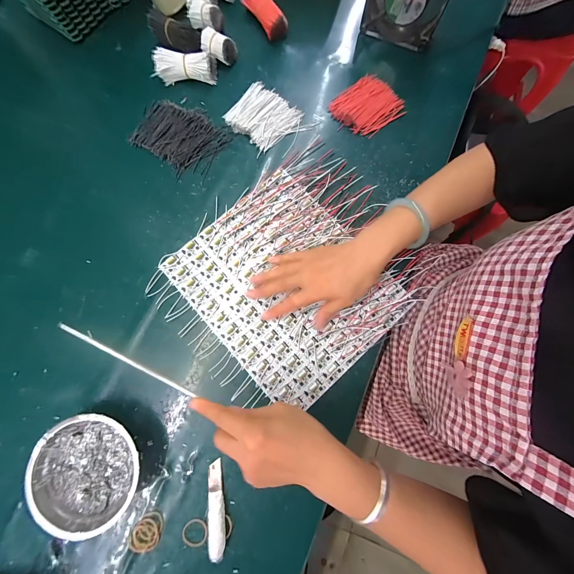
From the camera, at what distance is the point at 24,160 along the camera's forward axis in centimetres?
43.1

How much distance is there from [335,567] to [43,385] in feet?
3.955

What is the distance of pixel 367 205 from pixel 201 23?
0.412 meters

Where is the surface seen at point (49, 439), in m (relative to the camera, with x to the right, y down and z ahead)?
(-0.282, 0.181, 0.305)

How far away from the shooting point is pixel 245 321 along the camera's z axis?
0.367 m

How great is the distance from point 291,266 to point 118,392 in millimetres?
292

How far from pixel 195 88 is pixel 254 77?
0.100 meters

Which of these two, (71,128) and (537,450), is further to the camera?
(71,128)

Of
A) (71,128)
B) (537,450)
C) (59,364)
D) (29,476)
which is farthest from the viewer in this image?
(71,128)

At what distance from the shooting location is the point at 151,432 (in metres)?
0.344

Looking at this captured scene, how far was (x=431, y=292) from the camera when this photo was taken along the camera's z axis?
418 mm

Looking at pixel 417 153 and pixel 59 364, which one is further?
pixel 417 153

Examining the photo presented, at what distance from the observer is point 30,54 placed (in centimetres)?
43.1

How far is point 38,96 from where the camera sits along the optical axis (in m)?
0.427

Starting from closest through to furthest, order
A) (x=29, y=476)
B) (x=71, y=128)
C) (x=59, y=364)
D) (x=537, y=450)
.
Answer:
(x=537, y=450) < (x=29, y=476) < (x=59, y=364) < (x=71, y=128)

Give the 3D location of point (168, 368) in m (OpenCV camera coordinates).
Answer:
(-0.162, 0.112, 0.353)

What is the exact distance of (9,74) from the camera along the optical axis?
16.98 inches

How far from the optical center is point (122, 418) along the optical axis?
344 millimetres

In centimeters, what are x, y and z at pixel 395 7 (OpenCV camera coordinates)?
(16.9, -43.5, 40.0)

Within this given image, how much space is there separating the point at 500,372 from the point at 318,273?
0.658 feet

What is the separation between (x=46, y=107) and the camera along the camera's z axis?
0.422 meters

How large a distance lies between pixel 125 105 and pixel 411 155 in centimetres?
46.9
